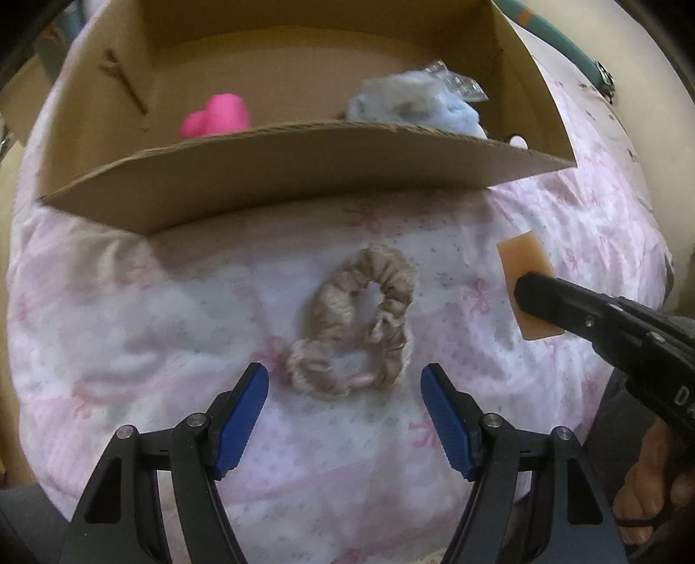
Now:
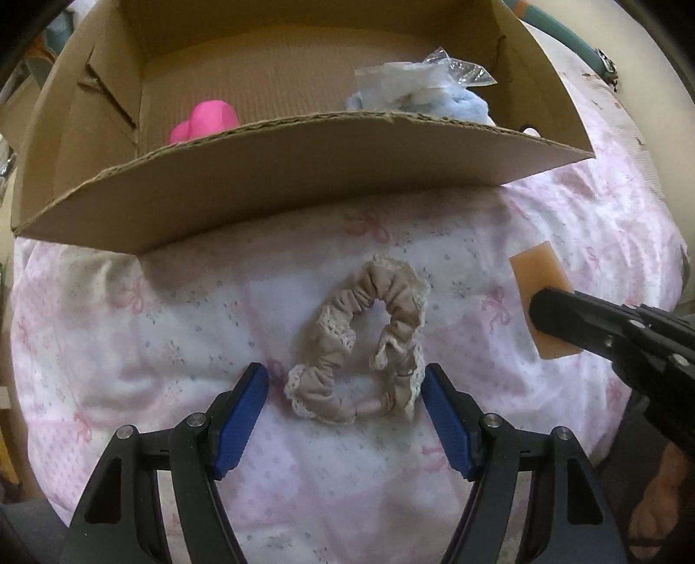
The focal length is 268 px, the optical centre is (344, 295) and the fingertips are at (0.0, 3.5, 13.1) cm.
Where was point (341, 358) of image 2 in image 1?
[341, 332]
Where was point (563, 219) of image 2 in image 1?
[544, 222]
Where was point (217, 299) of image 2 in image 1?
[223, 277]
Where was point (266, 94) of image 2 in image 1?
[274, 92]
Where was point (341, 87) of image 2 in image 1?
[342, 89]
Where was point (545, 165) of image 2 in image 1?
[530, 172]
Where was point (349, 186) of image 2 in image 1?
[350, 182]
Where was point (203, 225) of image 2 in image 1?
[213, 209]
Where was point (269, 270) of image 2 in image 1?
[273, 252]
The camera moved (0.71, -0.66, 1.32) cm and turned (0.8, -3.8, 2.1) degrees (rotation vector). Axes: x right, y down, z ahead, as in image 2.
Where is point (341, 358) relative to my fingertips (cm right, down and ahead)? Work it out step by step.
Same point in image 1: (341, 332)
Lens distortion: small
With the camera's turn undone = (341, 332) rotated by (-0.8, 3.8, -2.1) degrees = (360, 336)
Parallax in y = 336 - 358 = -22 px
Pixels from centre = 336 - 295 = 41 px
Depth = (focal length · move down - pixels from centre · move ahead) / parallax = (268 · (-0.66) - 41 · 1.32) / (-22) = (-176.88 - 54.12) / (-22) = -231 / (-22) = 10.5 cm
Right of the camera = (x - centre x) · depth / focal length = (341 - 344) · 10.5 / 268 = -0.1 cm
Down from the camera = (y - centre y) · depth / focal length = (358 - 295) · 10.5 / 268 = 2.5 cm
From the fingertips = (right, down, depth) - fingertips = (-0.1, 2.5, 10.5) - (0.0, 3.5, 13.1) = (-0.1, -1.0, -2.6) cm
If I closed now, would that point be between the fingertips? maybe
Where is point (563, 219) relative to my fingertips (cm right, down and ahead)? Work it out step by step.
Same point in image 1: (544, 222)
Lens distortion: too large to triangulate
Depth by eye ≈ 16.1 cm
Right of the camera ≈ 18.3 cm
Down from the camera ≈ -6.3 cm
From the fingertips = (right, down, depth) - fingertips = (18.3, -6.3, 16.1) - (0.0, 3.5, 13.1) = (18.3, -9.8, 3.0) cm
If I closed now, would that point be between the fingertips? no
